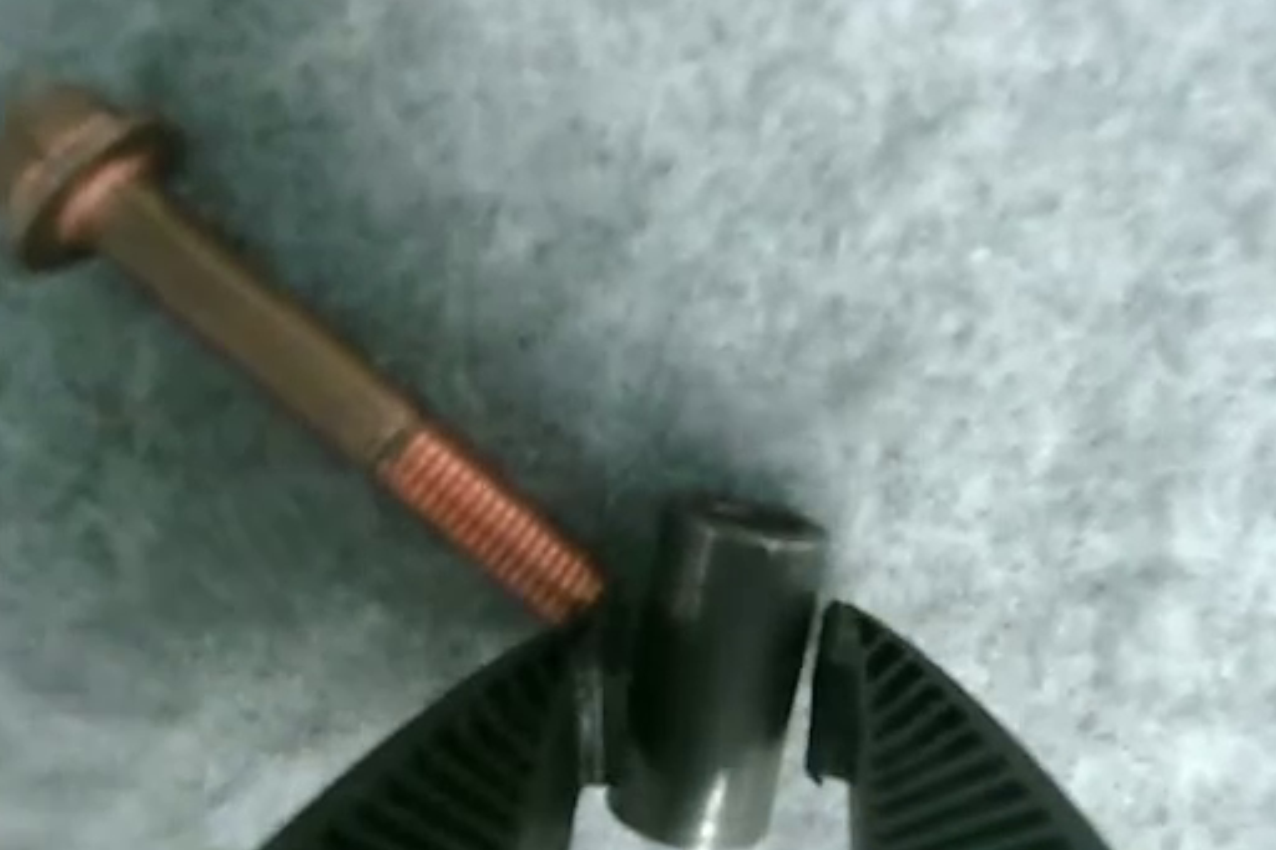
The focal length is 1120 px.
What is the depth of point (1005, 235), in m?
0.116
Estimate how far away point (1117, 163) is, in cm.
11.5
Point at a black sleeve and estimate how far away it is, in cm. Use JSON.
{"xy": [714, 766], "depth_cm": 10.6}
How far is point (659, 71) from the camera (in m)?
0.114
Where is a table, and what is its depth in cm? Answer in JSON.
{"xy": [1132, 205], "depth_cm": 11.6}
